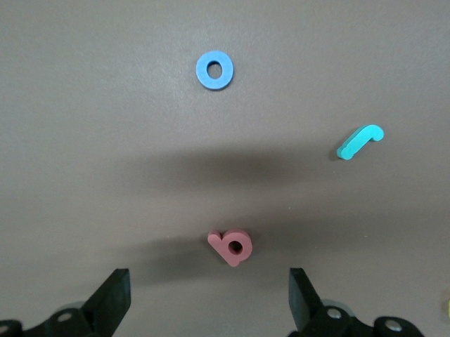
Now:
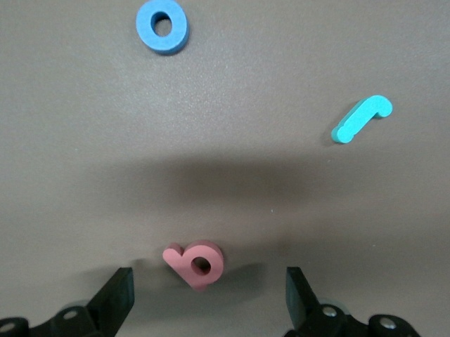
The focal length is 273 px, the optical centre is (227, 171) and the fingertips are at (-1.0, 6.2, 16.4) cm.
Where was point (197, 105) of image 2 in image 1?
[236, 128]
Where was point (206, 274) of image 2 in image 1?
[239, 253]
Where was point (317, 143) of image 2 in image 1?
[326, 158]
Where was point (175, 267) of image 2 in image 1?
[216, 248]
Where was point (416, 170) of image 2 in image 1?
[401, 180]
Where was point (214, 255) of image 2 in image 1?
[245, 239]
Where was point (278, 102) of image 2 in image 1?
[297, 127]
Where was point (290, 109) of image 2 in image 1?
[306, 133]
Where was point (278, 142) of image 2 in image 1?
[296, 155]
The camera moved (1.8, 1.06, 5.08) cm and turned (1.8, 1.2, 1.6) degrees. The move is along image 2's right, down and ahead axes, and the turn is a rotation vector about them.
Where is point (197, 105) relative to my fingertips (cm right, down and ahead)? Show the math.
Same point in image 1: (236, 128)
Lens distortion: small
Without the rotation = (236, 128) rotated by (-1.8, -1.2, -1.6) degrees = (229, 137)
Disparity in x = 229 - 197 = 32 px
Pixels from centre = 229 - 227 = 2 px
Depth = (focal length * move right - pixels from centre * move ahead) / disparity = (273 * 1.8 - 2 * 5.08) / 32 = (491.4 - 10.16) / 32 = 481.24 / 32 = 15.0 cm
Right of the camera = (x - centre x) * depth / focal length = (197 - 227) * 15.0 / 273 = -1.6 cm
Down from the camera = (y - centre y) * depth / focal length = (105 - 171) * 15.0 / 273 = -3.6 cm
From the fingertips = (right, down, depth) - fingertips = (-1.6, -3.6, 15.0) - (-1.0, 6.2, 16.4) = (-0.6, -9.8, -1.4) cm
Between the fingers? no
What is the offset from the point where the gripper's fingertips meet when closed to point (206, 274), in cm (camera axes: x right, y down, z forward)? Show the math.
Same point in image 1: (239, 253)
Lens distortion: small
Without the rotation = (239, 253) rotated by (-1.8, -1.2, -1.6) degrees = (236, 262)
Disparity in x = 236 - 206 = 30 px
Pixels from centre = 236 - 227 = 9 px
Depth = (focal length * move right - pixels from centre * move ahead) / disparity = (273 * 1.8 - 9 * 5.08) / 30 = (491.4 - 45.72) / 30 = 445.68 / 30 = 14.9 cm
Right of the camera = (x - centre x) * depth / focal length = (206 - 227) * 14.9 / 273 = -1.1 cm
Down from the camera = (y - centre y) * depth / focal length = (274 - 171) * 14.9 / 273 = 5.6 cm
From the fingertips = (right, down, depth) - fingertips = (-1.1, 5.6, 14.9) - (-1.0, 6.2, 16.4) = (-0.1, -0.6, -1.5) cm
Between the fingers? yes
